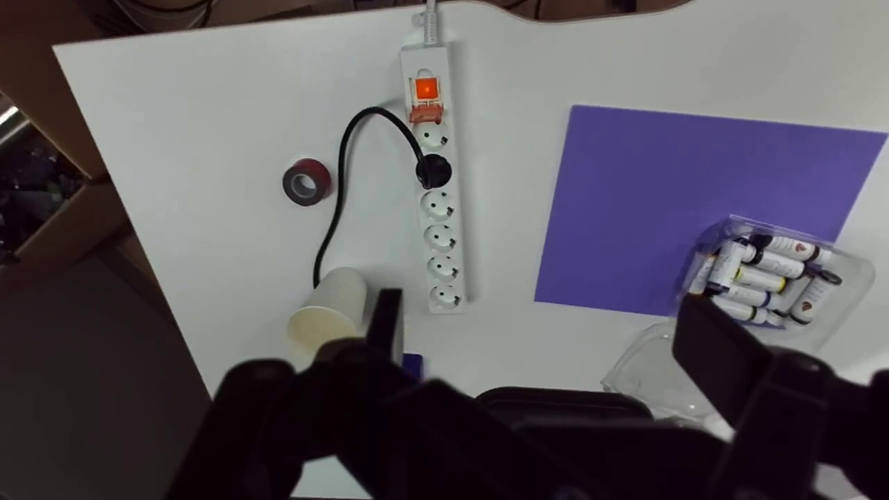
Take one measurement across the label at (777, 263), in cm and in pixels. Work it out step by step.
True span ≈ 5.0 cm
Opposite edges: (761, 258), (803, 272)
Span in the image = √((803 - 761)² + (272 - 258)²) = 44 px
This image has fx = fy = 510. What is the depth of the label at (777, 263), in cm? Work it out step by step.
Distance from the camera = focal length × true span / span in the image = 510 × 5.0 / 44 = 58.0 cm
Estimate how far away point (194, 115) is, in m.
0.595
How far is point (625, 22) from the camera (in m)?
0.503
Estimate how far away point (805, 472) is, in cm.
7.5
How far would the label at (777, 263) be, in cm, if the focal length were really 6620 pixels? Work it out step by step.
Distance from the camera = focal length × true span / span in the image = 6620 × 5.0 / 44 = 752.3 cm
